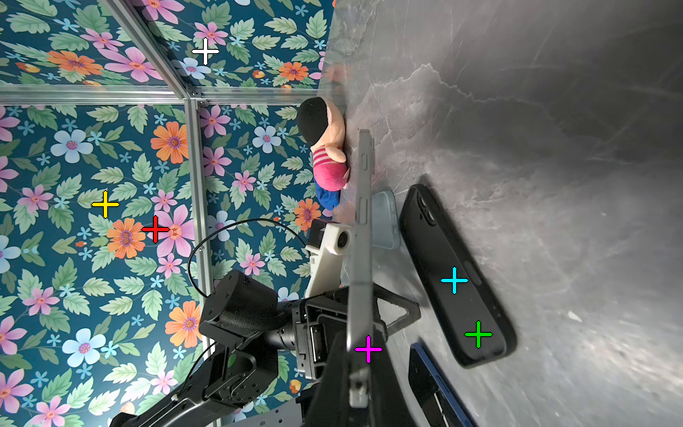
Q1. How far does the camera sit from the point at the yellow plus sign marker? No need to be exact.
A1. 66 cm

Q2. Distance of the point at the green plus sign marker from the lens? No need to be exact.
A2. 19 cm

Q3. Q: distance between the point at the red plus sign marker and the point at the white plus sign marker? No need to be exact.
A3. 48 cm

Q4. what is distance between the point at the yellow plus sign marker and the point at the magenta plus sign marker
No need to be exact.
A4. 92 cm

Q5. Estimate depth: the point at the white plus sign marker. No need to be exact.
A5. 59 cm

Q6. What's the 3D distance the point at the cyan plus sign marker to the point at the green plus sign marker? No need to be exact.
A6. 4 cm

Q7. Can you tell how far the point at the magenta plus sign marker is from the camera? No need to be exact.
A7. 8 cm

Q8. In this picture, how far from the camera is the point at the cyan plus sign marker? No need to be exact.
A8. 21 cm

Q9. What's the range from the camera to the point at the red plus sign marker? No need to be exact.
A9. 69 cm

